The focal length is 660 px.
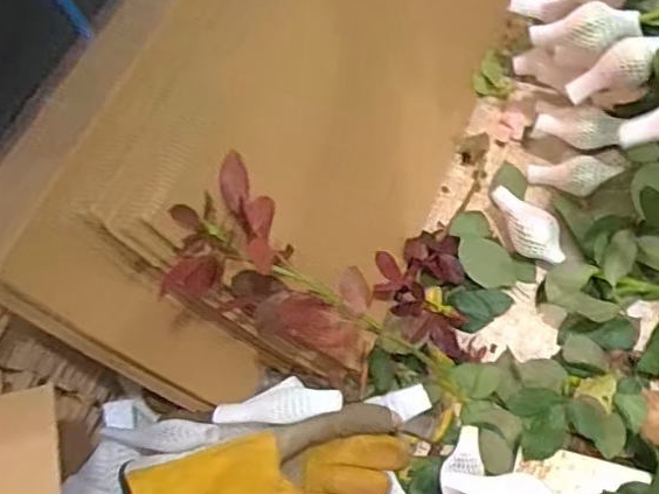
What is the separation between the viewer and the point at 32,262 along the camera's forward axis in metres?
0.387

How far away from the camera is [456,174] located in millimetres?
612

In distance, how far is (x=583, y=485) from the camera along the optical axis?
0.425 metres

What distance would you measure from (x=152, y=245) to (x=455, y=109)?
320 mm

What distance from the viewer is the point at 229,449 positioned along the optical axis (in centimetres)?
46.9

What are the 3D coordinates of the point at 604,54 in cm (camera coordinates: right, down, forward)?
(21.2, -14.9, 49.6)

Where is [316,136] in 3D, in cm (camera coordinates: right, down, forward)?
(-0.6, -8.2, 52.6)

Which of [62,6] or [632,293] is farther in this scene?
[632,293]

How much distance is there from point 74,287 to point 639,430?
1.267 feet

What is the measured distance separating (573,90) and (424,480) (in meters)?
0.328

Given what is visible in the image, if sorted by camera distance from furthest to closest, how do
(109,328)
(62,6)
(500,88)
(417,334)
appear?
(500,88) > (417,334) > (109,328) > (62,6)

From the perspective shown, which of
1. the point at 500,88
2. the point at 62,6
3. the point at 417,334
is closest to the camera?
the point at 62,6

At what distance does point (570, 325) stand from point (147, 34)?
1.169ft

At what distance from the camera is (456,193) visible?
0.599m

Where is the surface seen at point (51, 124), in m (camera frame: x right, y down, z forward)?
(-0.142, -0.062, 0.402)

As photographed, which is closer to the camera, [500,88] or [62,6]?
[62,6]

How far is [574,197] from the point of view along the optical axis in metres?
0.564

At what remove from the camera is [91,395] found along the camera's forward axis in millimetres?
539

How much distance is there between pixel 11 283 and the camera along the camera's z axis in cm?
38.8

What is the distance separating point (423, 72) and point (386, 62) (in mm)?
47

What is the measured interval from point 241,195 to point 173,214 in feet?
0.159

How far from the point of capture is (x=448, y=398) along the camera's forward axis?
503 mm

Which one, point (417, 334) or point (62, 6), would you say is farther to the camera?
point (417, 334)
